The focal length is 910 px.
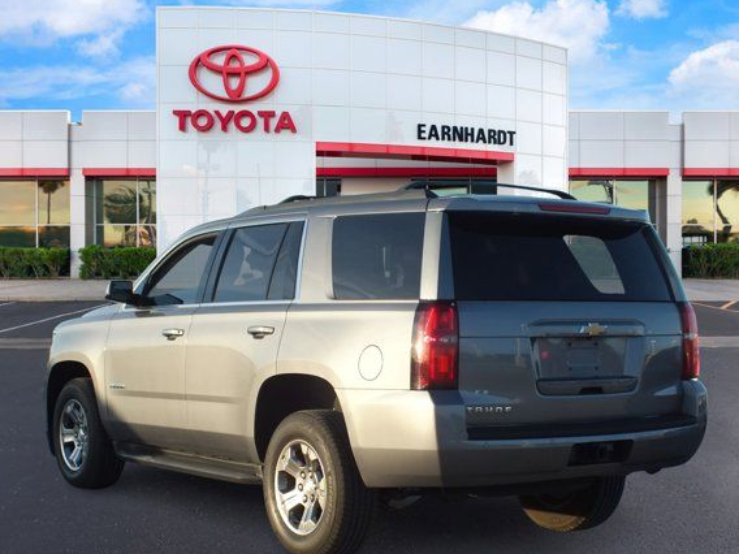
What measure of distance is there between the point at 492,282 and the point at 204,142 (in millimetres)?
23426

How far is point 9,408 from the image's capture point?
30.1 ft

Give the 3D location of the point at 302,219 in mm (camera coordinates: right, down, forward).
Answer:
(-366, -316, 4967)

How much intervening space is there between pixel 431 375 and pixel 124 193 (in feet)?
118

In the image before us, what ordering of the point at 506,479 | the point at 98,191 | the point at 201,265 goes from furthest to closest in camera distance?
the point at 98,191, the point at 201,265, the point at 506,479

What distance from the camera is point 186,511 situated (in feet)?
18.1

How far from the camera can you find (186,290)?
5.76 metres

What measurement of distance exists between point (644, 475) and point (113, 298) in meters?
3.93

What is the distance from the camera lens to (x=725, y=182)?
38.2 m

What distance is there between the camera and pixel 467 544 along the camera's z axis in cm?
480

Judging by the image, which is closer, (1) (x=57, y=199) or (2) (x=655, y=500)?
(2) (x=655, y=500)

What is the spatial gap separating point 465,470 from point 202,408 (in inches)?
72.4

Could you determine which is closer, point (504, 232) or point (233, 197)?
point (504, 232)

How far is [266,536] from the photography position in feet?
16.3

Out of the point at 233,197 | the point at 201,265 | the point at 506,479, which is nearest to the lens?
the point at 506,479

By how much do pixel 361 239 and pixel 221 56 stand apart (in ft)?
76.1

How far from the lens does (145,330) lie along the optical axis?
5755 millimetres

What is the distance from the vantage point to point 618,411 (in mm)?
4362

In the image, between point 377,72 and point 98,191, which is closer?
point 377,72

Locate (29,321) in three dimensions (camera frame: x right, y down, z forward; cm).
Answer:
(-716, 94, 1914)

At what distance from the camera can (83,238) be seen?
36991 mm

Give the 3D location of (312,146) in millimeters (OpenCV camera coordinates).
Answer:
(-1694, -3913, 27238)

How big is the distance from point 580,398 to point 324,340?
1.25 meters
